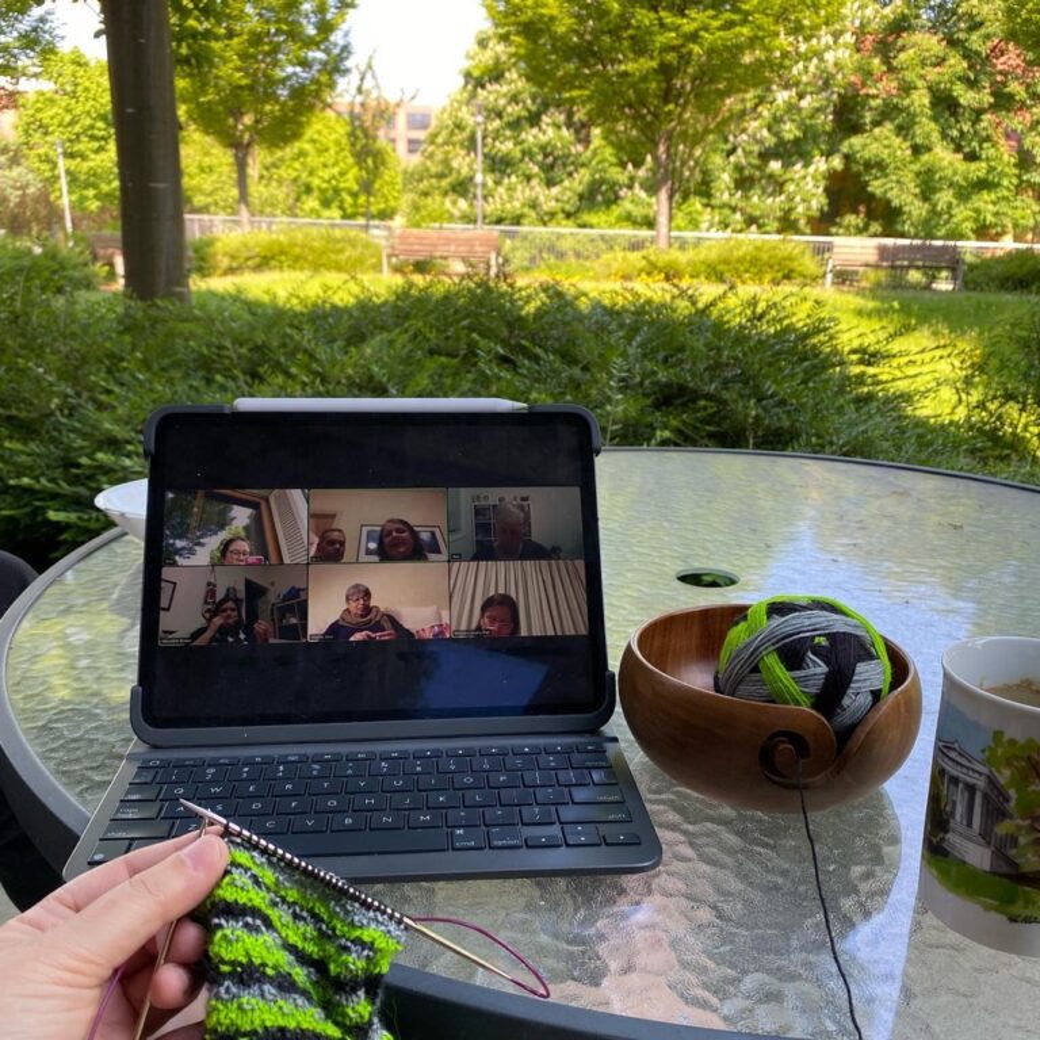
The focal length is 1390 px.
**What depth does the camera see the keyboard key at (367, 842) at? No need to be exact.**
66 cm

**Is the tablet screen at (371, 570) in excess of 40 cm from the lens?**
yes

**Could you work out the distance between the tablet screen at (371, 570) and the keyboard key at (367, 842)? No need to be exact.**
18 cm

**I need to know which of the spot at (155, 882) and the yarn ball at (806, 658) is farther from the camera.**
the yarn ball at (806, 658)

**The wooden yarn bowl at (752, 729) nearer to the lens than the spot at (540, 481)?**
yes

